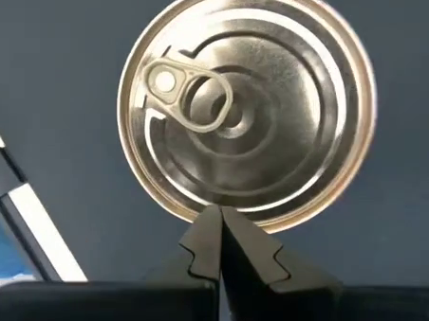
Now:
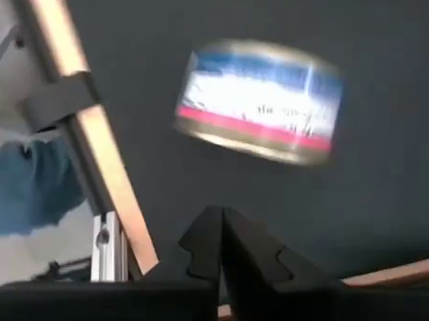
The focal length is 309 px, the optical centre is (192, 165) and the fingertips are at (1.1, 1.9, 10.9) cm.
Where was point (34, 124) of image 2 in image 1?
out of view
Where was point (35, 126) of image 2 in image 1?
out of view
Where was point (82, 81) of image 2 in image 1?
[3, 159]
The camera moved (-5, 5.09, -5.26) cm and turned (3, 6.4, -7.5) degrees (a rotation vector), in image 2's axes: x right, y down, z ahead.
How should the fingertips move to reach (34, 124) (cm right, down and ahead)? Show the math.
Match in image 1: out of view, so can't triangulate
Depth by eye: about 22.7 cm
Right of the camera = (x - centre x) * depth / focal length = (34 - 192) * 22.7 / 309 = -11.6 cm
Down from the camera = (y - centre y) * depth / focal length = (124 - 165) * 22.7 / 309 = -3.0 cm
From the fingertips = (right, down, depth) - fingertips = (-11.6, -3.0, 22.7) - (1.1, 1.9, 10.9) = (-12.7, -4.9, 11.8) cm
Would the fingertips close on that exact spot? no
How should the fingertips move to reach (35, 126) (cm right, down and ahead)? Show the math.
Match in image 1: out of view, so can't triangulate
Depth by eye: about 22.7 cm
Right of the camera: about -11.7 cm
Down from the camera: about -2.9 cm
From the fingertips = (right, down, depth) - fingertips = (-11.7, -2.9, 22.7) - (1.1, 1.9, 10.9) = (-12.8, -4.8, 11.8) cm
Would the fingertips close on that exact spot? no
